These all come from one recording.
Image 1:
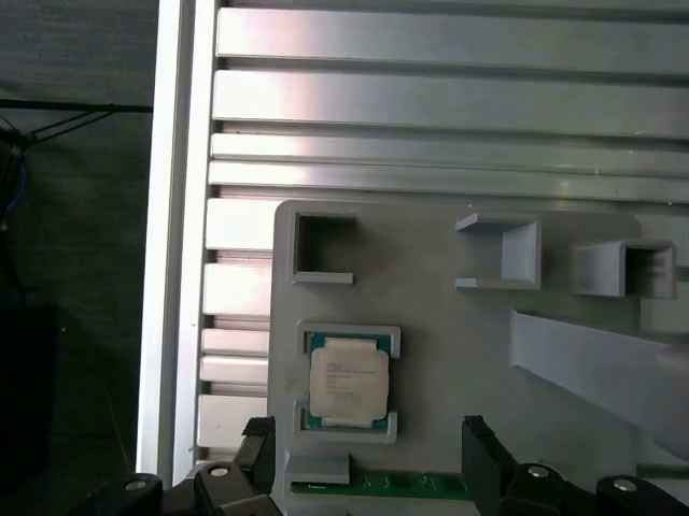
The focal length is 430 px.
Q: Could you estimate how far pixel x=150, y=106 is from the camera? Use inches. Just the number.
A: 42.2
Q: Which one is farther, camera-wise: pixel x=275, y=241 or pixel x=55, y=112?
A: pixel x=55, y=112
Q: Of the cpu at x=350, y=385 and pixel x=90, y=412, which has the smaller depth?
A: cpu at x=350, y=385
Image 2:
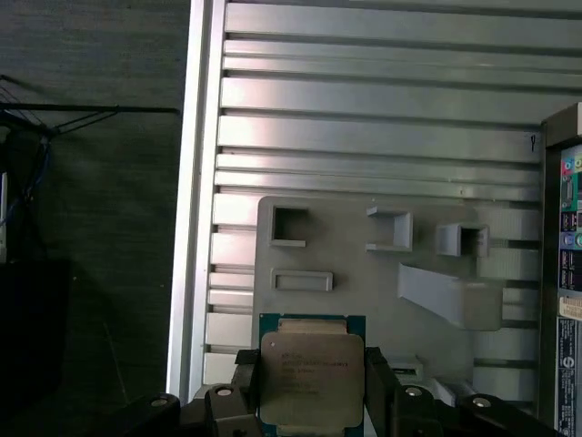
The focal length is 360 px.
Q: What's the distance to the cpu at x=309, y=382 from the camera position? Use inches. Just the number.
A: 5.8
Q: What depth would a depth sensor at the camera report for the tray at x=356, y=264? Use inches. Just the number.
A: 13.9
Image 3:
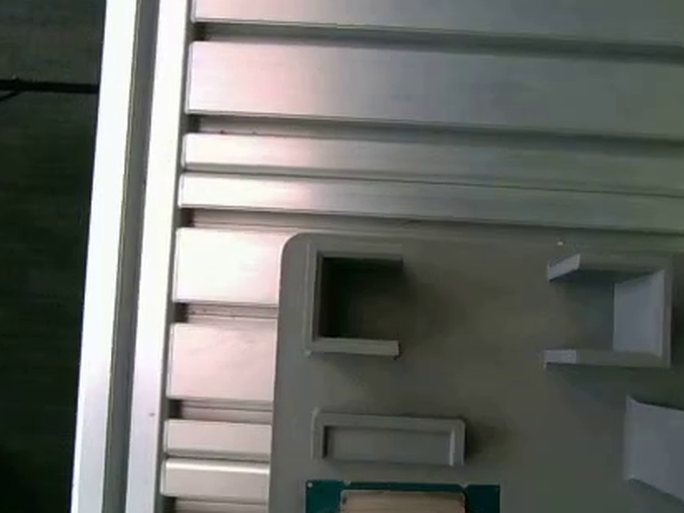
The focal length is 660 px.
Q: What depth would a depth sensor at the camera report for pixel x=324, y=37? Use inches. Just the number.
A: 11.5
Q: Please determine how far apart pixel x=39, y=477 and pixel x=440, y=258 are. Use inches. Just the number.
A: 41.6
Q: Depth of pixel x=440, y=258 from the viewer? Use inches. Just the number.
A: 10.5
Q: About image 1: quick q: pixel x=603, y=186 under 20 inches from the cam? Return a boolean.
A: true
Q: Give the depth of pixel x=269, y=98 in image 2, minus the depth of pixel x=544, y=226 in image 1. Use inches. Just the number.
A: 4.5
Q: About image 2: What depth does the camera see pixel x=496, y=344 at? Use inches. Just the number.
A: 14.0
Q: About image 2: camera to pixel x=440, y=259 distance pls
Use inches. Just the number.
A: 13.9
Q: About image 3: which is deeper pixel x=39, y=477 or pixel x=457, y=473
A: pixel x=39, y=477
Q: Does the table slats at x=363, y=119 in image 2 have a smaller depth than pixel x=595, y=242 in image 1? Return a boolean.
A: false
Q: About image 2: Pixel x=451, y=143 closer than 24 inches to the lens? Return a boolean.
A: true
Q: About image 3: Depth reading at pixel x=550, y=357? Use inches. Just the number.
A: 9.8
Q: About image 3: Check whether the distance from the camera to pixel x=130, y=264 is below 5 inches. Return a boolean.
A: false
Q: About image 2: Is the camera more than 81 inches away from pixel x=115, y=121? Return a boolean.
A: false
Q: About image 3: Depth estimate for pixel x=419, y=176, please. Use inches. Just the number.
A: 11.0
